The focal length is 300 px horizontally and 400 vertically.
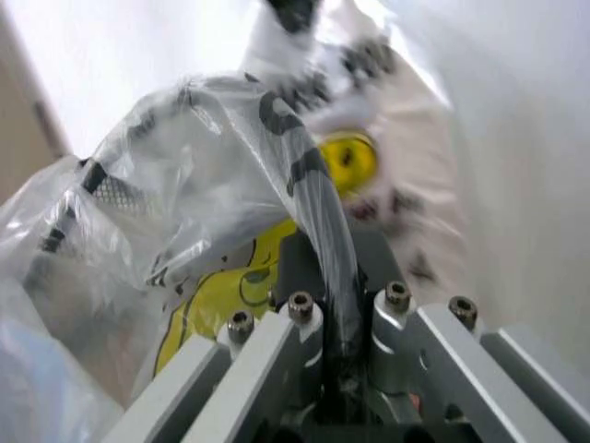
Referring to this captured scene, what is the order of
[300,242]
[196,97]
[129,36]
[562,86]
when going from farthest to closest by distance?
[129,36], [562,86], [196,97], [300,242]

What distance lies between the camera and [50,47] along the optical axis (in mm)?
718

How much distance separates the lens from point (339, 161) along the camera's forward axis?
40.8 cm

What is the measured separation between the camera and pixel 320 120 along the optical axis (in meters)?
0.407

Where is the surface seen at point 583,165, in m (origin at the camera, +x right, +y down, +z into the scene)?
(0.311, -0.047, 0.316)

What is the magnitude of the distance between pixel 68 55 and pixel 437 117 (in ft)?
2.650

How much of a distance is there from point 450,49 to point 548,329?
300 mm

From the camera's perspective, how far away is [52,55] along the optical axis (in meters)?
0.728

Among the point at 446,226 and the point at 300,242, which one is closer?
the point at 300,242

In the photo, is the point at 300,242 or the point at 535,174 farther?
the point at 535,174

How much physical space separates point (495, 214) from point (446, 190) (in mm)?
113

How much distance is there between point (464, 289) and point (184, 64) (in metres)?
0.508

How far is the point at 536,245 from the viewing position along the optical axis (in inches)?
14.20

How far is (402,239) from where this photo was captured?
0.402m

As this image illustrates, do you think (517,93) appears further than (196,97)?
Yes

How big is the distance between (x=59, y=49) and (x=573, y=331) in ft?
3.445

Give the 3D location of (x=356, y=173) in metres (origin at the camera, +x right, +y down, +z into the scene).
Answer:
(0.087, -0.051, 0.404)

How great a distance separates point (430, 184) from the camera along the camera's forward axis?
1.075ft

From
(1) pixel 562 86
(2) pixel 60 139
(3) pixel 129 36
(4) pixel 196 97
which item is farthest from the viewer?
(2) pixel 60 139

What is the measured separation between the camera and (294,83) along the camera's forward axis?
41.1 cm

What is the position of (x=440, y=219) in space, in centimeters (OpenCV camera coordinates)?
(16.6, -0.4, 33.4)

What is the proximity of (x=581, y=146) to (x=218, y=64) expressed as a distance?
1.586 feet

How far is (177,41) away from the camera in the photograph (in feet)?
1.710
